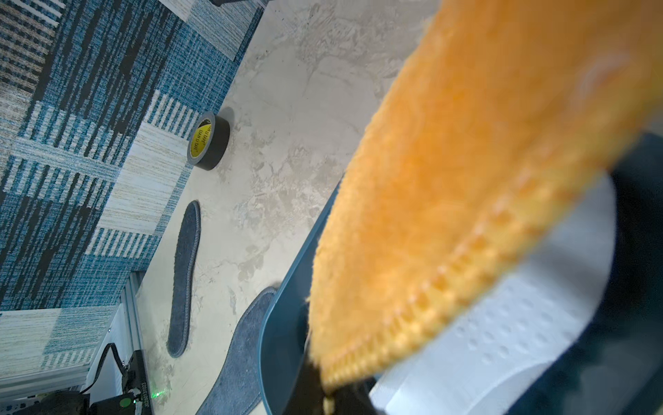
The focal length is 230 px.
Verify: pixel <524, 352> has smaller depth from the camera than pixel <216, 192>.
yes
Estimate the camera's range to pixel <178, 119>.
I'd estimate 54.4 centimeters.
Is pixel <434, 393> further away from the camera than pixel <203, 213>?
no
